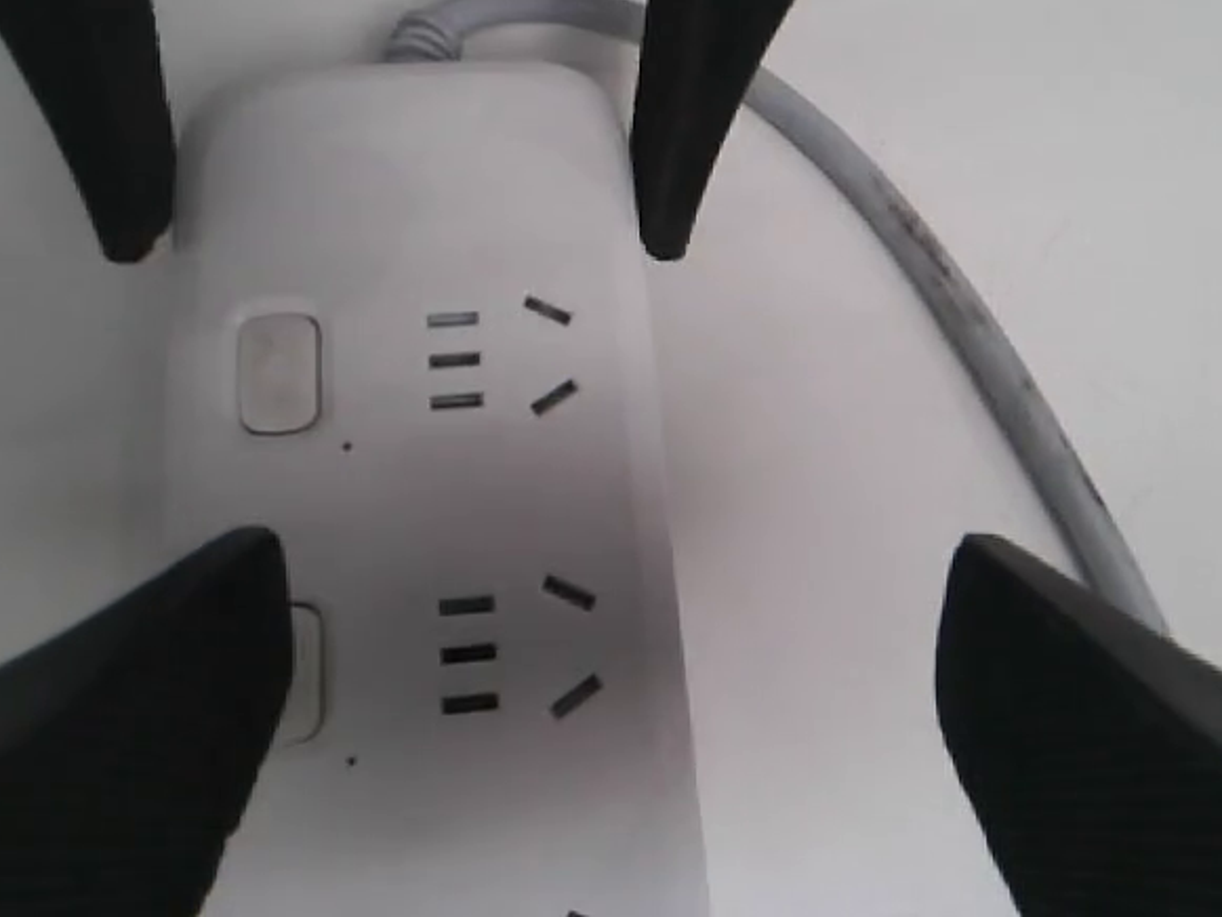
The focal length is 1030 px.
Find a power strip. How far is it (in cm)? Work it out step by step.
Pixel: (411, 390)
Edge pixels: (167, 529), (659, 479)
Size in pixels = sqrt((659 - 167)^2 + (529 - 479)^2) = 495 px
Actual size ≈ 7.2 cm
Distance from the camera = focal length * actual size / size in pixels = 1030 * 7.2 / 495 = 15.0 cm
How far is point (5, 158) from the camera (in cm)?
19.1
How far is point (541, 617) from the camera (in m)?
0.150
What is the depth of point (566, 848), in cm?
14.1
